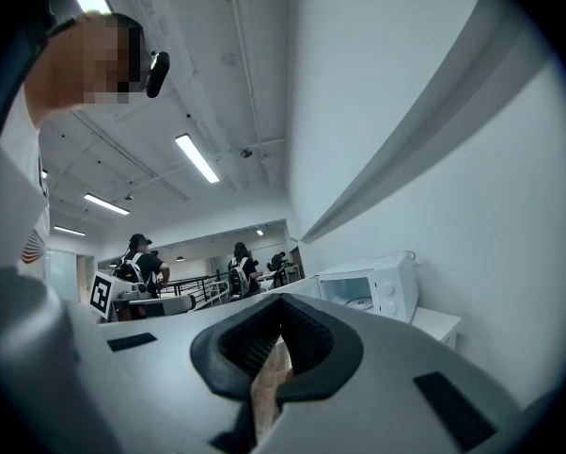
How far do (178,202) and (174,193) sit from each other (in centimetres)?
38.9

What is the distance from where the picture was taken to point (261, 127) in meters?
1.986

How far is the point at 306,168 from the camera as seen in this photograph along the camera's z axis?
163.2 cm

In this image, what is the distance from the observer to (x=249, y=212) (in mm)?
3693

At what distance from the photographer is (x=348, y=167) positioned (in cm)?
77.3

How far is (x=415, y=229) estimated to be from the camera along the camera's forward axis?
55.4 cm

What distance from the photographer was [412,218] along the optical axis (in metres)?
0.562

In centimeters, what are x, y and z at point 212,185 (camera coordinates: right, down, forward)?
(-191.0, -112.2, 351.0)

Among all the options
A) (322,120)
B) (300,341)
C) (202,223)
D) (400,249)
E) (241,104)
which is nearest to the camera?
(300,341)

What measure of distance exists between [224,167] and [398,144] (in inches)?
121.13

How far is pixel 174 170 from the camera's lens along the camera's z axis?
248.7 cm

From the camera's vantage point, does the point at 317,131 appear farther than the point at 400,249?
Yes

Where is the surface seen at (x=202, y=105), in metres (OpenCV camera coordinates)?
(-1.126, -1.681, 1.461)

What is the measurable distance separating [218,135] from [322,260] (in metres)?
2.804

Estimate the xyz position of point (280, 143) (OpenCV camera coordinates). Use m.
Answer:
(-0.046, -1.538, 2.399)

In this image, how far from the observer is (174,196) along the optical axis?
3.590m

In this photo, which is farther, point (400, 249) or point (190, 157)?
point (190, 157)

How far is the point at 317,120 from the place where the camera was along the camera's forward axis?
0.965m

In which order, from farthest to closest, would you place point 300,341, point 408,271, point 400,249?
point 400,249
point 408,271
point 300,341

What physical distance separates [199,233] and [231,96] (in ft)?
10.696

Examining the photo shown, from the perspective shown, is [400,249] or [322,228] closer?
[400,249]

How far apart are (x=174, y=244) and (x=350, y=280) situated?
14.828ft

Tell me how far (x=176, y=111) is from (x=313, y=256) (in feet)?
12.001
